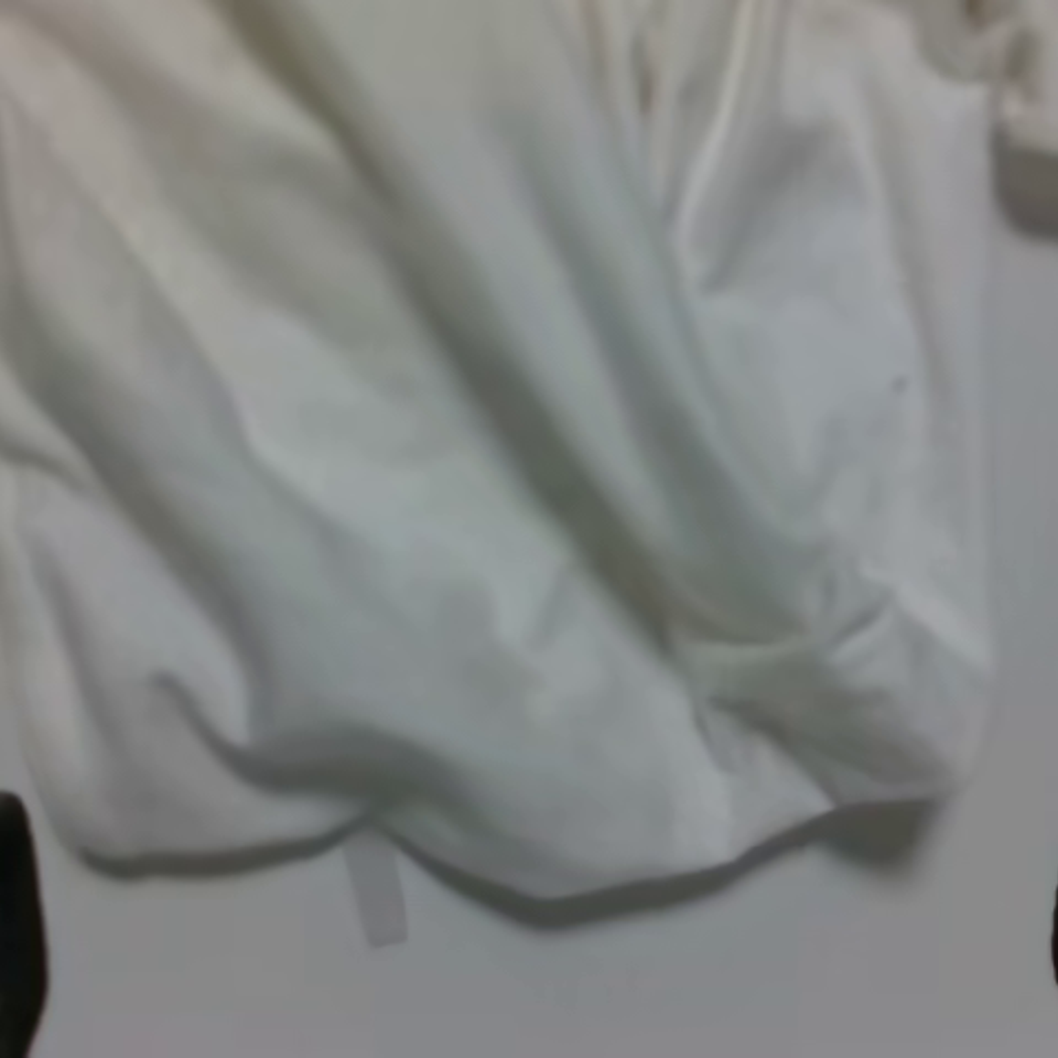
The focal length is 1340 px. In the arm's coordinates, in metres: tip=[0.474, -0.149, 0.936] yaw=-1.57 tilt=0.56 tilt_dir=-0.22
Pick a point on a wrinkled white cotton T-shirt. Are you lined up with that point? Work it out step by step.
Wrinkled white cotton T-shirt: at (444, 402)
Going straight down, the gripper lands at: (392, 788)
Gap right in the picture ≈ 0.009 m
Gap up in the picture ≈ 0.084 m
Picture right, in the arm's axes = (cos(yaw), sin(yaw)) = (cos(-1.57), sin(-1.57)) = (0.001, -1.000)
Picture up, in the arm's axes = (-sin(yaw), cos(yaw)) = (1.000, 0.001)
Move = gap right * picture right + gap up * picture up = 0.009 * (0.001, -1.000) + 0.084 * (1.000, 0.001) = (0.084, -0.009) m
New position = tip + move = (0.474, -0.149) + (0.084, -0.009) = (0.558, -0.158) m
Length of the move = sqrt(0.084^2 + (-0.009)^2) = 0.084 m
Lined up (within 0.02 m)? 0.084 >= 0.02, so no
